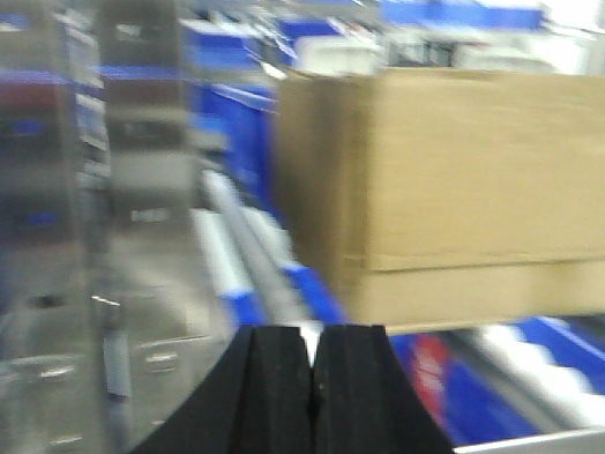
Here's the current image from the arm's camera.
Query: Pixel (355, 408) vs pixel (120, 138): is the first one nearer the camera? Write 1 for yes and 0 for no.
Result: 1
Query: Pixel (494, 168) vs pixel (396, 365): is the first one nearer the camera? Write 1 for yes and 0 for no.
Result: 0
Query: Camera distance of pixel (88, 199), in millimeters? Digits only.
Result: 302
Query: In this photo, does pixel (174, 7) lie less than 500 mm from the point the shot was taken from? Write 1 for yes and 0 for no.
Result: 1
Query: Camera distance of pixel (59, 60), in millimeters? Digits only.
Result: 269
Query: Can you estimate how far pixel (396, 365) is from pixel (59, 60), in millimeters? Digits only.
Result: 241
